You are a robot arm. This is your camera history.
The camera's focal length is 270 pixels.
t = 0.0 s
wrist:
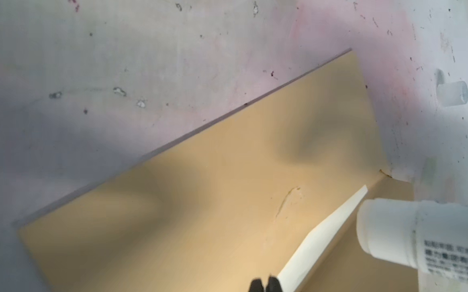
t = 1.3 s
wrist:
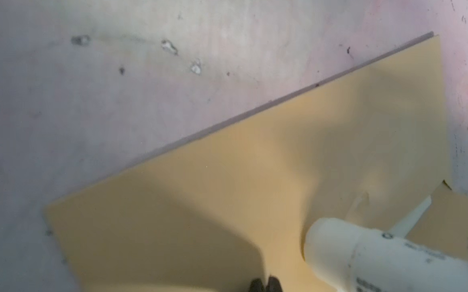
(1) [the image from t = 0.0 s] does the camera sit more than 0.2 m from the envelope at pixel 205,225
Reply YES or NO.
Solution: NO
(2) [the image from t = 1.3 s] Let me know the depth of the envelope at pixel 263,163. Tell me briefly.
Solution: Approximately 0.097 m.
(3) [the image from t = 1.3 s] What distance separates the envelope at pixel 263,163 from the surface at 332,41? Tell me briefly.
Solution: ~0.062 m
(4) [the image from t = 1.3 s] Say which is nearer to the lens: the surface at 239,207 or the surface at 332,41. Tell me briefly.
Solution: Pretty sure it's the surface at 239,207.
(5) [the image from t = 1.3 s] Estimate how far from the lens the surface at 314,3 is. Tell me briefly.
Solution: Looks like 0.107 m.
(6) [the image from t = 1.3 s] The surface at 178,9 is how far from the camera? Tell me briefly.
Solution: It's roughly 0.079 m from the lens.
